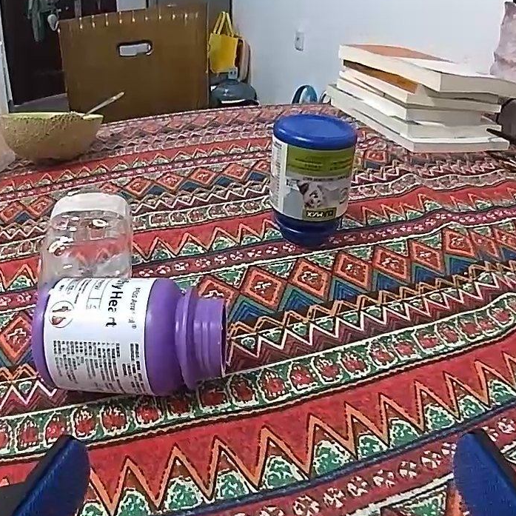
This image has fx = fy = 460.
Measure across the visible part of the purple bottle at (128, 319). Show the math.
True size ≈ 5.7 cm
Edge pixels: (127, 393), (129, 279)
Size in the image = √((129 - 127)² + (393 - 279)²) = 114 px
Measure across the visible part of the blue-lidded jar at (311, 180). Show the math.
True size ≈ 5.9 cm
Edge pixels: (271, 176), (351, 184)
Size in the image = √((351 - 271)² + (184 - 176)²) = 80 px
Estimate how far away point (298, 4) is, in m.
1.662
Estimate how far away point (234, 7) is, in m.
2.507
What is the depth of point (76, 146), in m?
0.508
